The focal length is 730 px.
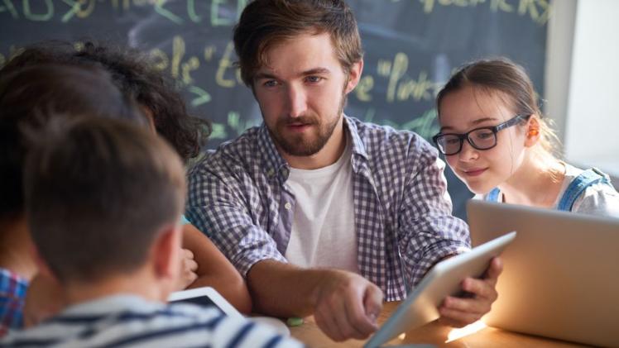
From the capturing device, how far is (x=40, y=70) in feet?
3.45

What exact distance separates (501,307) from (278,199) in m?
0.68

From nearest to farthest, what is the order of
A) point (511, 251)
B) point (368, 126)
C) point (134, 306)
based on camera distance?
point (134, 306), point (511, 251), point (368, 126)

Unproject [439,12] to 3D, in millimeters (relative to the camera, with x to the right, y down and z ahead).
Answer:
(542, -671, 3037)

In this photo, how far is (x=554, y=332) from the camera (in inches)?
51.8

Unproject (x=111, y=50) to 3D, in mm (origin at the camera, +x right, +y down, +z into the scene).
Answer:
(-444, -278, 1634)

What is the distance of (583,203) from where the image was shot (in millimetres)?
1812

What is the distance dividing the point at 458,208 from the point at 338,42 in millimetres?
1450

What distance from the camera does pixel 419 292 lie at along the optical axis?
1.07m

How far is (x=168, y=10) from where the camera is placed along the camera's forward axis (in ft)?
8.55

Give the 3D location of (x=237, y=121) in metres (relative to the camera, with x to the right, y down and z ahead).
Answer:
(-0.27, -0.20, 2.77)

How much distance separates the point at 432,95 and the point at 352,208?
1.33m

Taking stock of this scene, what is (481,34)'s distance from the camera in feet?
10.2

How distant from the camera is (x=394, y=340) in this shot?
1320 mm

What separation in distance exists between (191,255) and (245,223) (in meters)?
0.18

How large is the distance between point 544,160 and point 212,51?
128 centimetres

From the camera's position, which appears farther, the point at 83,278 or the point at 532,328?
the point at 532,328

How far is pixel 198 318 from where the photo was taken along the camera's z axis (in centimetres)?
74

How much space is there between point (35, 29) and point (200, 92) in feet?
1.98

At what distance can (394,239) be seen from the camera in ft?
6.07

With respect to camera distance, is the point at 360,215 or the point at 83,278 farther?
the point at 360,215

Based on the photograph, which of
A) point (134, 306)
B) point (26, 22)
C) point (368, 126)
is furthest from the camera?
point (26, 22)

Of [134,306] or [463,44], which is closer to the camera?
[134,306]
